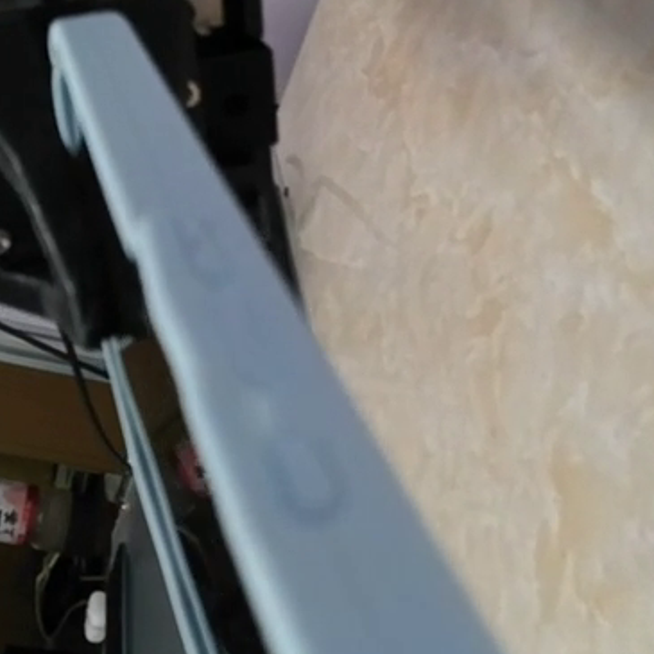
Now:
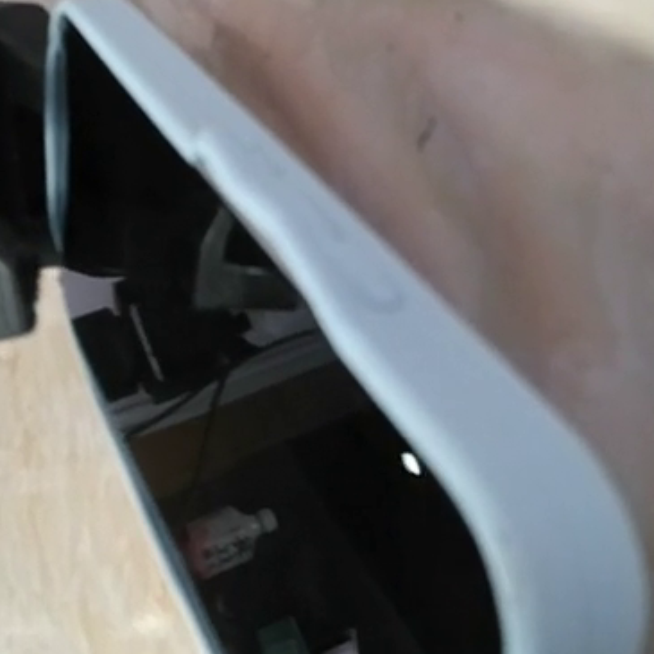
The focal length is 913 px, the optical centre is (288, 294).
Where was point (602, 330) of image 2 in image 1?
out of view
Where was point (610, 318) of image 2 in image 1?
out of view
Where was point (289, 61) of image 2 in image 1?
out of view
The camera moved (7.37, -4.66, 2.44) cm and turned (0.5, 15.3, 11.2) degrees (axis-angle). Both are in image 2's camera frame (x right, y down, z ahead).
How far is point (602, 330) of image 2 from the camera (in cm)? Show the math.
Same point in image 1: out of view, so can't triangulate
Depth by eye: about 9.7 cm
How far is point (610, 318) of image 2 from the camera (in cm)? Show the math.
Same point in image 1: out of view, so can't triangulate
Depth by eye: about 9.7 cm
